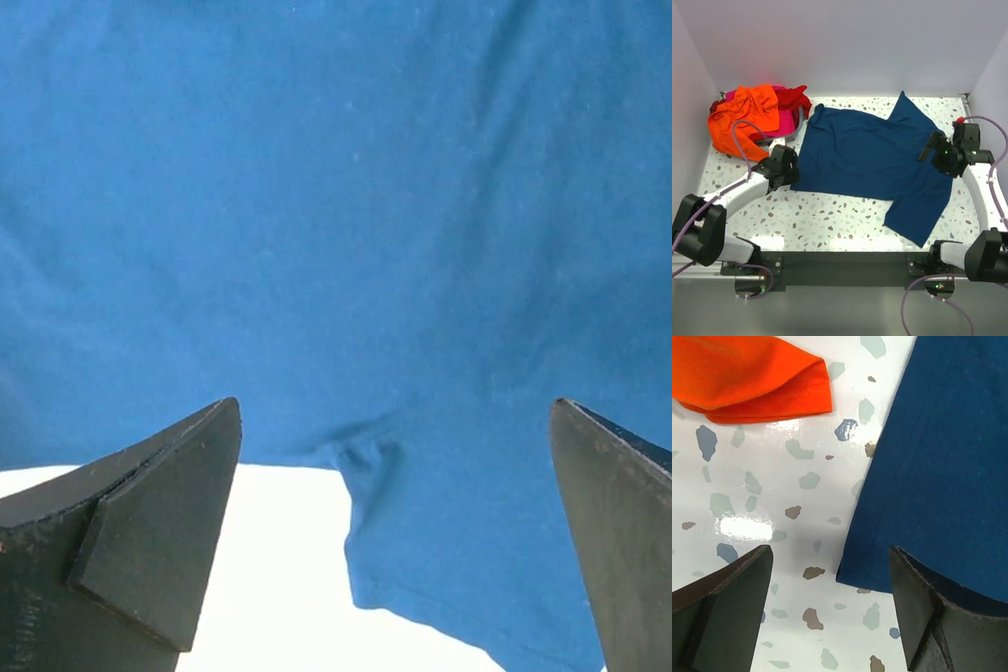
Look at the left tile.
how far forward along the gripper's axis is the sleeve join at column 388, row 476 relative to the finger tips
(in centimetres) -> 6.6cm
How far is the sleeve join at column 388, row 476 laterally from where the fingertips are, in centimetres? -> Left: 0.5cm
